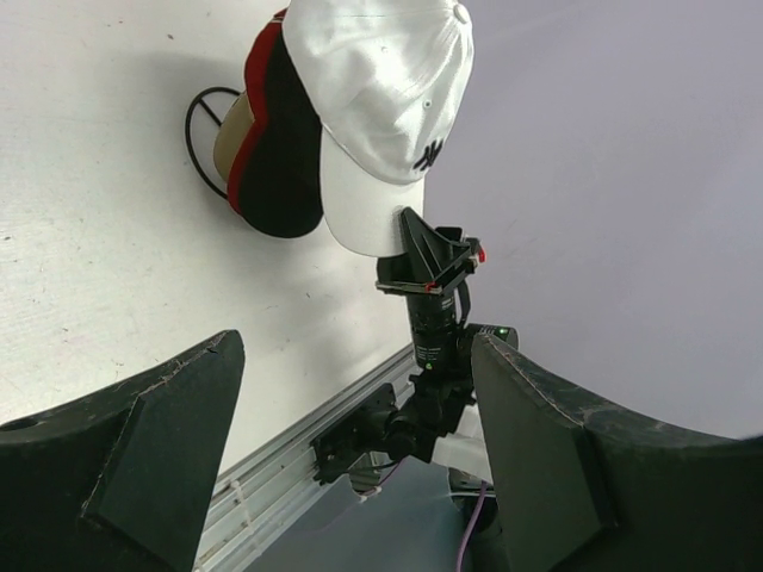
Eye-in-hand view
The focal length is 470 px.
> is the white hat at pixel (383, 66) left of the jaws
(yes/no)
No.
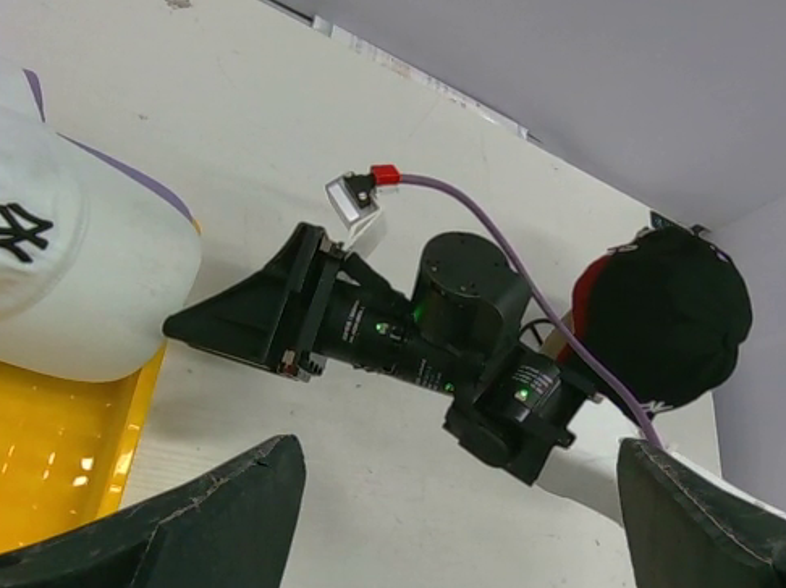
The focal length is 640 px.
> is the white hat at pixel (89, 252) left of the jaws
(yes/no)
Yes.
